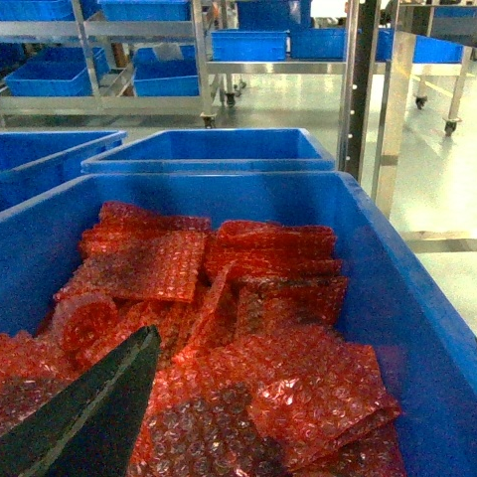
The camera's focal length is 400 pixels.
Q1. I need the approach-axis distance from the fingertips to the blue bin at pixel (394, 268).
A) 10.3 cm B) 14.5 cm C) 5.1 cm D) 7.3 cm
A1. B)

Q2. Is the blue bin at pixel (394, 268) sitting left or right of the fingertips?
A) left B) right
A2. B)

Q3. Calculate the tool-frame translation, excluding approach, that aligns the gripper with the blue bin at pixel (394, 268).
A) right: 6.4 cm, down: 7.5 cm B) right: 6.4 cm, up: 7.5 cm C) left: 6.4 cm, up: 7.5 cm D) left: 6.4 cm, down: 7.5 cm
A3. A)

